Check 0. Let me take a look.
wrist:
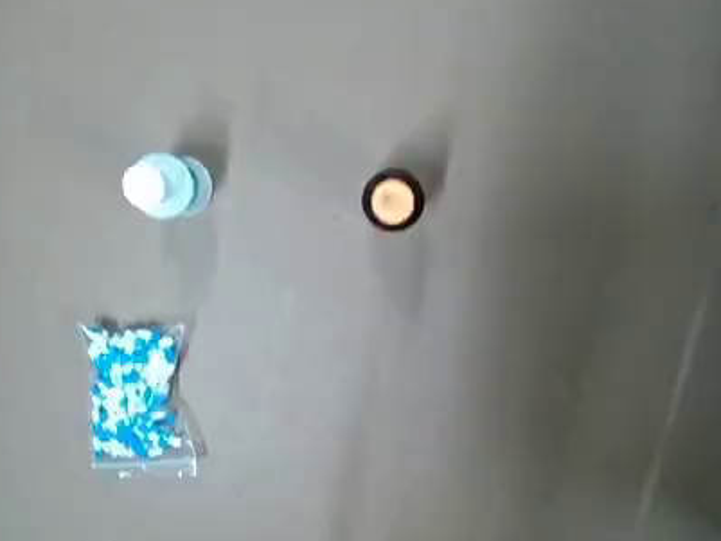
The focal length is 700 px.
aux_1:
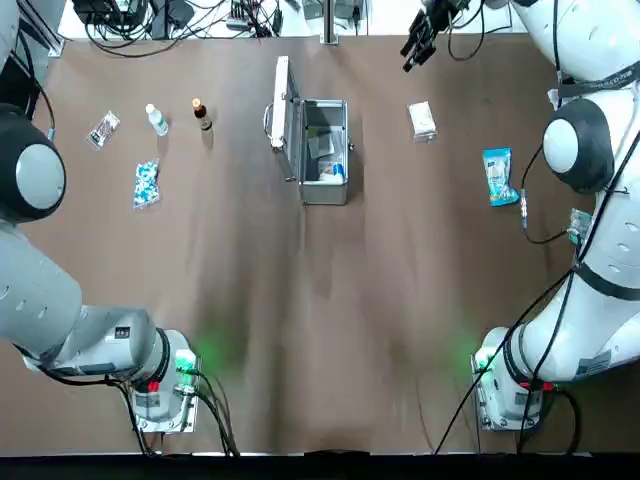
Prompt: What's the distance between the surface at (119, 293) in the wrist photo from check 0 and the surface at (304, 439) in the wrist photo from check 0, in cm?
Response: Around 20.0 cm.

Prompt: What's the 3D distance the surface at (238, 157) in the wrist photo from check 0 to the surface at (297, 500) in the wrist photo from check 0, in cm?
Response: Around 29.7 cm.

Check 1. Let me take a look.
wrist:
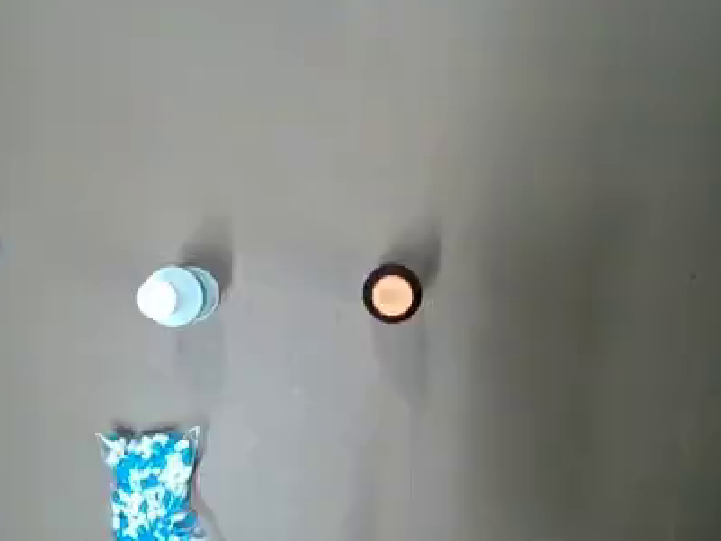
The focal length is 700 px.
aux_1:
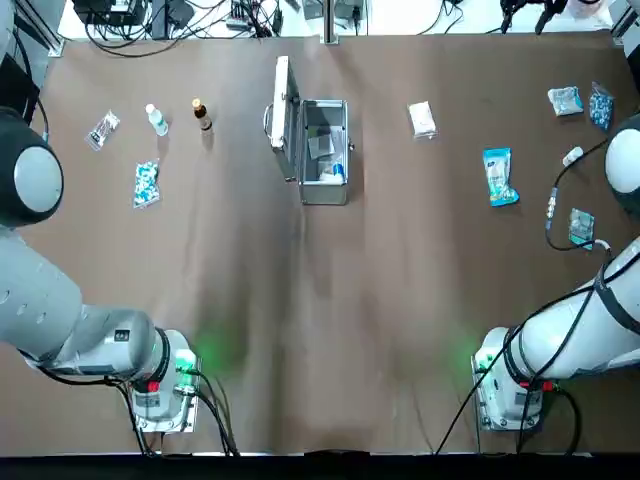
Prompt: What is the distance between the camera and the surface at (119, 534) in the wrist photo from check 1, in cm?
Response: Around 59.7 cm.

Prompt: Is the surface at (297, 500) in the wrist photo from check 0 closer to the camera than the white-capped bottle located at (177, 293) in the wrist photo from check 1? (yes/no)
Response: No.

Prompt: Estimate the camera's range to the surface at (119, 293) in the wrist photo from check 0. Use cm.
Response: Around 59.0 cm.

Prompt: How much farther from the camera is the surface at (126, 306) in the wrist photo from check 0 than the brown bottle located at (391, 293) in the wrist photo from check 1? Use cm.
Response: 9.4 cm.

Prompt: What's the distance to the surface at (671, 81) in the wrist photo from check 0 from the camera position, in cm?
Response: Around 54.7 cm.

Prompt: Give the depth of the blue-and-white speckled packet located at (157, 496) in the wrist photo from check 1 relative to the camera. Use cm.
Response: Around 59.2 cm.

